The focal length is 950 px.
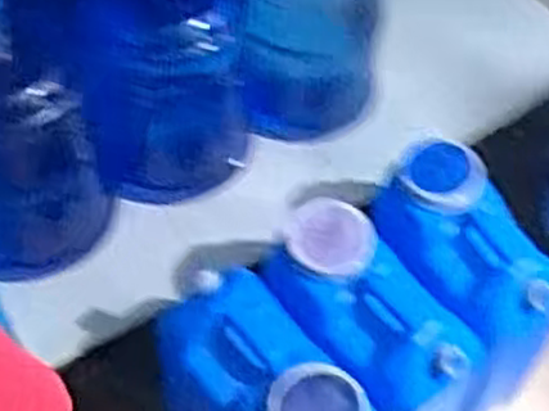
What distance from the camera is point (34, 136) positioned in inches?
52.34

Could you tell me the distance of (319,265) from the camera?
51.79 inches

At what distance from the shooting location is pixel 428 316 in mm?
1269

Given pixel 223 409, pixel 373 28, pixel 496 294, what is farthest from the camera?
pixel 373 28

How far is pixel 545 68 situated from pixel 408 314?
88.5 cm

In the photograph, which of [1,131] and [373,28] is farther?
[373,28]

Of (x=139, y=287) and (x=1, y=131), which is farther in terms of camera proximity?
(x=139, y=287)

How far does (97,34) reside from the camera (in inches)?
56.33

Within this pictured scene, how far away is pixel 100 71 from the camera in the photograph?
1.46 m

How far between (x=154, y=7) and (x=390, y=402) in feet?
2.11

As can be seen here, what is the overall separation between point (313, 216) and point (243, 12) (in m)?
0.35

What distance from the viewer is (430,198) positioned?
1363 millimetres

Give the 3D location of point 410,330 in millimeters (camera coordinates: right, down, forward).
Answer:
(180, 165, 1261)

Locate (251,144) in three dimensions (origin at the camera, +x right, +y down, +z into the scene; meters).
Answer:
(-0.039, -0.104, 1.622)

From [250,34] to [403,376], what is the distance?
574 millimetres

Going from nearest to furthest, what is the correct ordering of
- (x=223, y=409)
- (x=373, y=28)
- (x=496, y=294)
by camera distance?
(x=223, y=409) < (x=496, y=294) < (x=373, y=28)

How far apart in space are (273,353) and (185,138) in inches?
17.67

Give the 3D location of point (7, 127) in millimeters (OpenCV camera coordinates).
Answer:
(-361, -106, 1316)

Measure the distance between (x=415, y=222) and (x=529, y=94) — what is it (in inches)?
28.68

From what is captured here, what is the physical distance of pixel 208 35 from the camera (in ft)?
4.55

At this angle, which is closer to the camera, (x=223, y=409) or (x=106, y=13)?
(x=223, y=409)

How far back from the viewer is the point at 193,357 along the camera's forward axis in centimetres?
124.7

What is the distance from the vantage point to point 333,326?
1.32 metres
